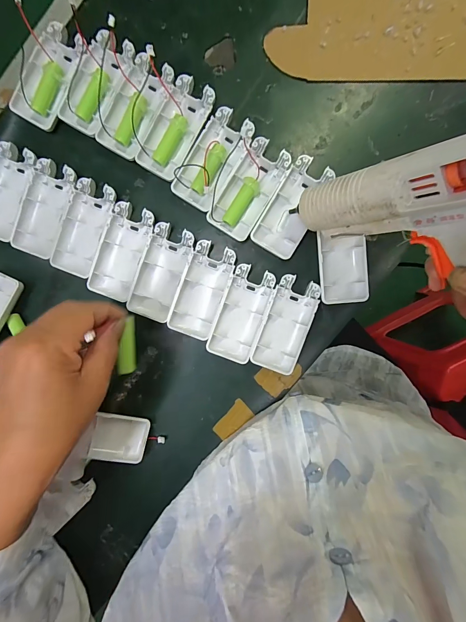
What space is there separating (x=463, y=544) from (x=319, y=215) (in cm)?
22.8

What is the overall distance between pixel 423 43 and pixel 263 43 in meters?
0.150

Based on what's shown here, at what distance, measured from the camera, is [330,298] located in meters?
0.319

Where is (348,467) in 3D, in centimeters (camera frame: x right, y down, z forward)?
(8.9, 12.1, 24.1)

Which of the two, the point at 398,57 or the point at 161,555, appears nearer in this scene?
the point at 161,555

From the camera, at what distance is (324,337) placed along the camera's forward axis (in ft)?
1.066

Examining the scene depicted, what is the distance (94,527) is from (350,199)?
41.6cm

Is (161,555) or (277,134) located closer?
(161,555)

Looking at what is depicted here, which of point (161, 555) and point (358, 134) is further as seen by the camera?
point (358, 134)

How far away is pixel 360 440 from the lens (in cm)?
24.1

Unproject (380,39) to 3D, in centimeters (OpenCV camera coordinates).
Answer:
(14.0, -25.7, 29.6)

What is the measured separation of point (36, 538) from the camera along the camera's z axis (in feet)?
0.790

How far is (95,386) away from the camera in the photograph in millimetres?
227

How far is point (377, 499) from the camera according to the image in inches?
8.43

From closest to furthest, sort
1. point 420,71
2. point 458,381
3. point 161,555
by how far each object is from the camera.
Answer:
point 161,555, point 420,71, point 458,381

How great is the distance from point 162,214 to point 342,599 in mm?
325

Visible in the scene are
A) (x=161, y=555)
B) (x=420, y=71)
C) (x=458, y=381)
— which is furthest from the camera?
(x=458, y=381)

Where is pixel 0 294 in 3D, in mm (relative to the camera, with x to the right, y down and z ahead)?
(-251, -18, 337)

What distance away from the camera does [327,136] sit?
1.015 feet

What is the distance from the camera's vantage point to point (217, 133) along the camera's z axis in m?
0.310

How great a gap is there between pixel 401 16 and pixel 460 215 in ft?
0.777

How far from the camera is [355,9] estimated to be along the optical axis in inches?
11.58

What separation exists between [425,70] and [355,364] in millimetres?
331
